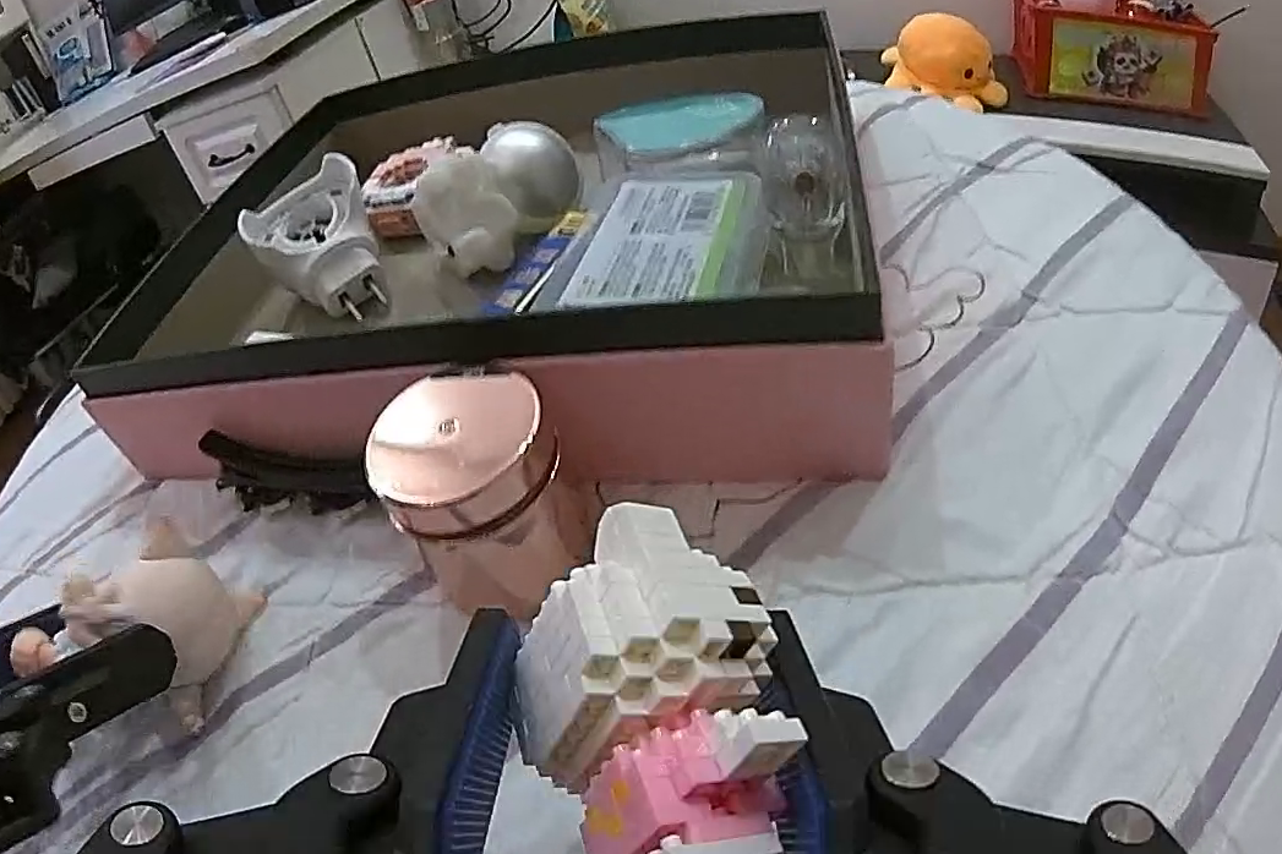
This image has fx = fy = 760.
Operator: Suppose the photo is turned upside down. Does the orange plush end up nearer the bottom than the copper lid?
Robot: yes
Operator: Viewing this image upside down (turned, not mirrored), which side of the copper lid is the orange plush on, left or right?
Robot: left
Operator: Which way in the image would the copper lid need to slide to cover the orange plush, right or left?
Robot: right
